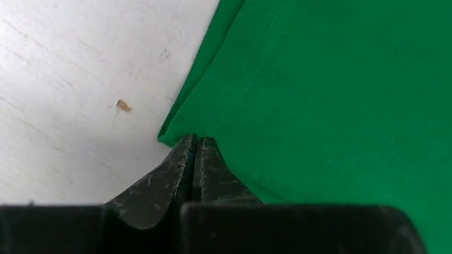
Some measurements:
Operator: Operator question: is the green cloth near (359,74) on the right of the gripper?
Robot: Yes.
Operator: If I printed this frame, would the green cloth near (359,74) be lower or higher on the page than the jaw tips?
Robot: Higher.
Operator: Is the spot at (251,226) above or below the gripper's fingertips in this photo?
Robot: Below.
